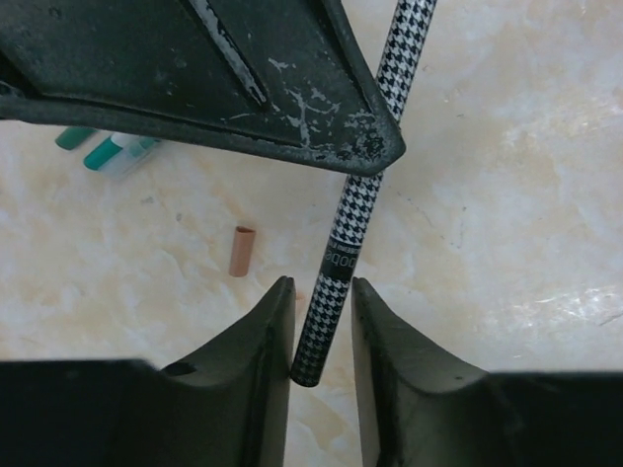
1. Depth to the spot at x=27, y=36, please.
74 millimetres
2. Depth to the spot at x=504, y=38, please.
203 millimetres
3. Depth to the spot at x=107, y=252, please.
307 millimetres
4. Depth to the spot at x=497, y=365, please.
240 millimetres
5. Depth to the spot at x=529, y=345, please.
232 millimetres
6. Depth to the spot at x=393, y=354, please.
81 millimetres
